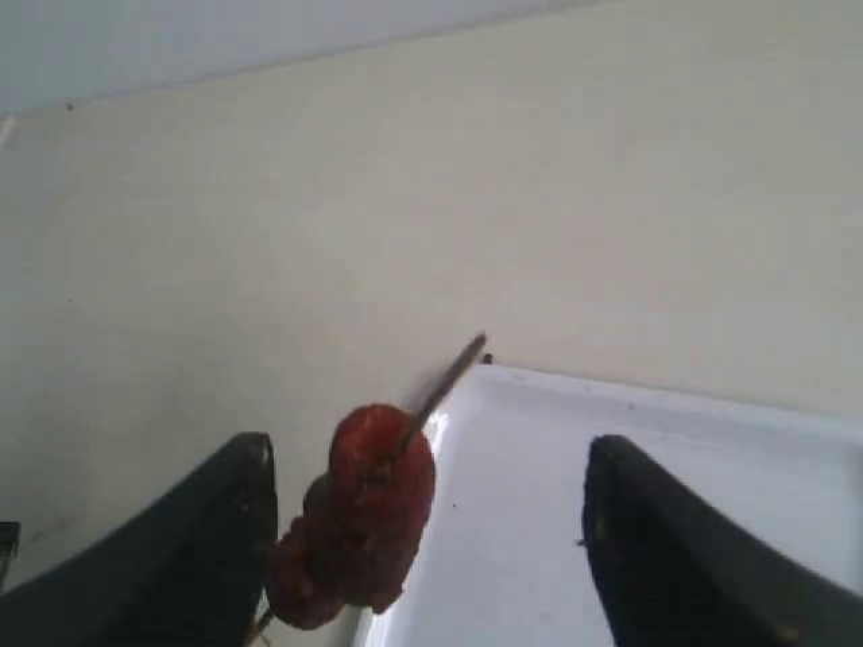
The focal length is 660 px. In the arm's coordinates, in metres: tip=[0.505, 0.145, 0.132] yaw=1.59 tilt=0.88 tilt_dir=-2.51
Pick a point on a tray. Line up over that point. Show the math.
Tray: at (499, 578)
Where the gripper would land: (668, 503)
Offset right in the image ~ -0.068 m
Offset up in the image ~ -0.029 m
Image right, in the arm's axes = (cos(yaw), sin(yaw)) = (cos(1.59), sin(1.59)) = (-0.019, 1.000)
Image up, in the arm's axes = (-sin(yaw), cos(yaw)) = (-1.000, -0.019)
Move = offset right * image right + offset up * image up = -0.068 * (-0.019, 1.000) + (-0.029) * (-1.000, -0.019) = (0.030, -0.067) m
Goal = tip + move = (0.505, 0.145) + (0.030, -0.067) = (0.535, 0.078) m
Length of the move = sqrt(0.030**2 + (-0.067)**2) = 0.073 m
Lined up before moving (within 0.02 m)? 0.073 >= 0.02, so no
